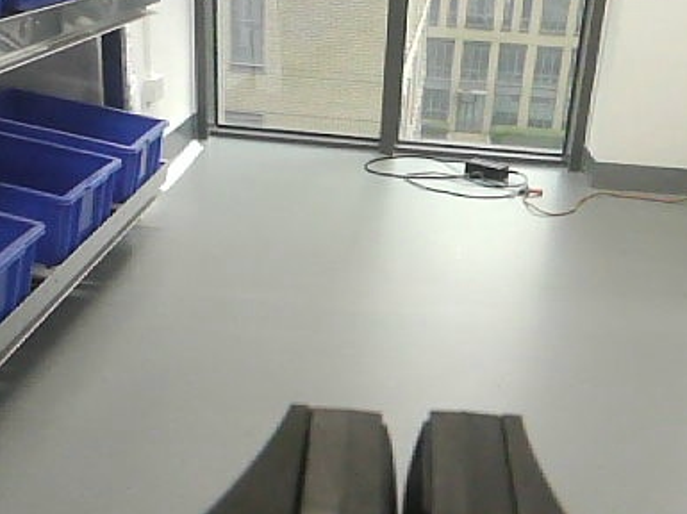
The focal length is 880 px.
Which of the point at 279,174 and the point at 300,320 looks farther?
the point at 279,174

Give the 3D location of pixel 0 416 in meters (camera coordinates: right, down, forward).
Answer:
(-0.673, 0.315, 1.772)

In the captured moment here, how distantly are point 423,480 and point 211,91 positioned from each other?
346.1 cm

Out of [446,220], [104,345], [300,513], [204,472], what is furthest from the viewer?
[446,220]

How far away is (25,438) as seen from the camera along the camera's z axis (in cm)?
172.4

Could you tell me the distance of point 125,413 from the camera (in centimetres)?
183.4

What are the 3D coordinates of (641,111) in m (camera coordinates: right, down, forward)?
(1.117, -0.546, 3.306)

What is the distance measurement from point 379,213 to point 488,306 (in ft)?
2.37

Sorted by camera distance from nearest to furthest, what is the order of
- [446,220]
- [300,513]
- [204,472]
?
1. [300,513]
2. [204,472]
3. [446,220]

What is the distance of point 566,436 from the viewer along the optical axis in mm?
1816

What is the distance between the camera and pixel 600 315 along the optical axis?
229.6 cm

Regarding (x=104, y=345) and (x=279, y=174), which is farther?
(x=279, y=174)

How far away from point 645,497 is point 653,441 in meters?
0.19

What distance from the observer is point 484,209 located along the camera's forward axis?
305.9cm

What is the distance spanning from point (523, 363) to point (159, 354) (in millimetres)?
846

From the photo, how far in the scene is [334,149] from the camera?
3585mm

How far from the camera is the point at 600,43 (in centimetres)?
335.1

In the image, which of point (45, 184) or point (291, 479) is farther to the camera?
point (45, 184)

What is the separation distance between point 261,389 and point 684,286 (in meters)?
1.31

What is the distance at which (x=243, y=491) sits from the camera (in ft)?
0.34

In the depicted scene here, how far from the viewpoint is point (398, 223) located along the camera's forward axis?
285.6 centimetres

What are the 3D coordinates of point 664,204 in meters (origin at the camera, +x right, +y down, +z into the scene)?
(1.178, -0.193, 3.225)

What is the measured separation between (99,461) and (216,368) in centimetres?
38.0
